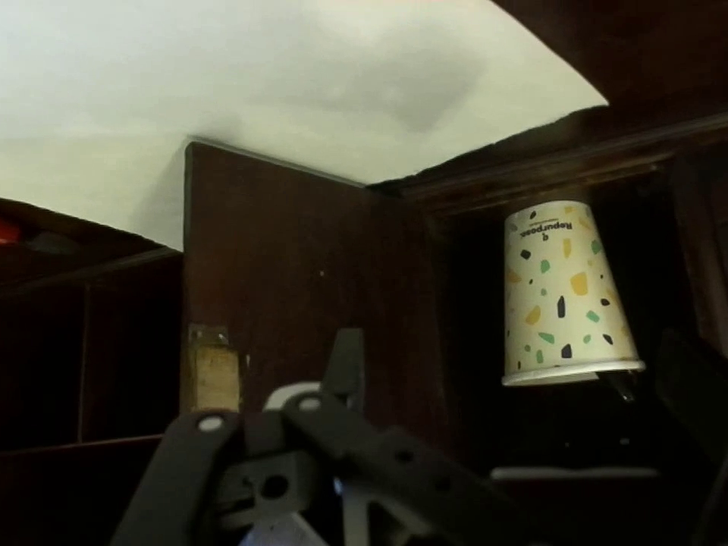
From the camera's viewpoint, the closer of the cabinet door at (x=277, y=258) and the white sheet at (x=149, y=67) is the white sheet.
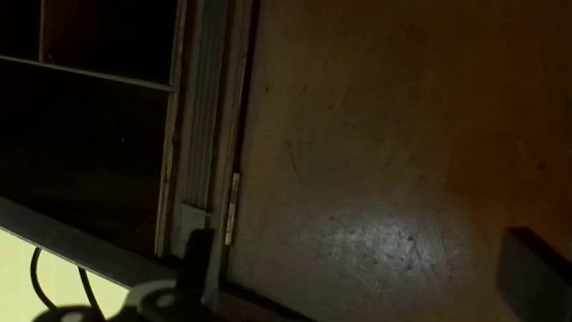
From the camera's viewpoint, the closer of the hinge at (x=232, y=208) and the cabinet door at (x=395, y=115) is the cabinet door.
